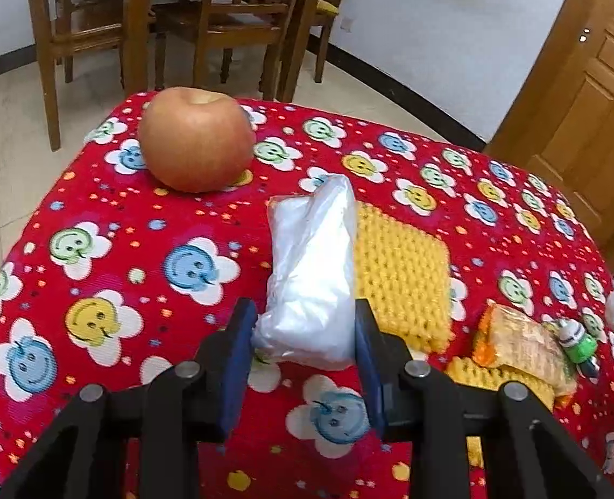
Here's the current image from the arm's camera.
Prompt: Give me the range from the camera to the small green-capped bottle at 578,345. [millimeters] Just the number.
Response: 147

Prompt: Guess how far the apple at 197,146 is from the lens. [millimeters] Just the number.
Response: 172

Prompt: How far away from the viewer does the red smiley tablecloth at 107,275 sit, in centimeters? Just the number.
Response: 15

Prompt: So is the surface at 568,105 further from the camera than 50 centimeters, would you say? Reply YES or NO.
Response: YES.

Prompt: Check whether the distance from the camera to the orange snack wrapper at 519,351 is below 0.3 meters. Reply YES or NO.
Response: YES.

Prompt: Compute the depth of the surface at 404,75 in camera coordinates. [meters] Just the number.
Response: 1.62

